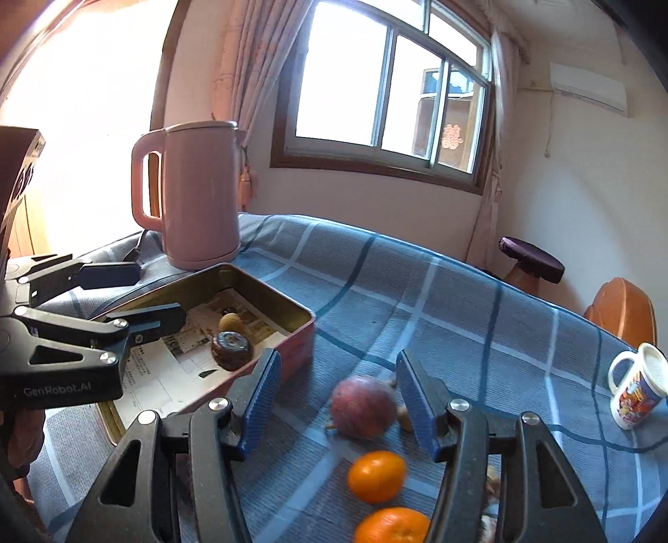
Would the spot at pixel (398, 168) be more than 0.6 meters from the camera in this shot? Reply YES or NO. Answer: YES
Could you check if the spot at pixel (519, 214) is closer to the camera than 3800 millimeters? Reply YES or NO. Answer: YES
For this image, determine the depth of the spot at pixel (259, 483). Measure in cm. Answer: 12.8 centimeters.
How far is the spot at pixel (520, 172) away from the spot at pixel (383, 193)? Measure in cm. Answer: Estimated: 154.6 centimeters.
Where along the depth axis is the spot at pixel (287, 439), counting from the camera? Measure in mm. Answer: Approximately 164 millimeters.
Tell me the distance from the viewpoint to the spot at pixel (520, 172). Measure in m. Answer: 1.734 meters from the camera.
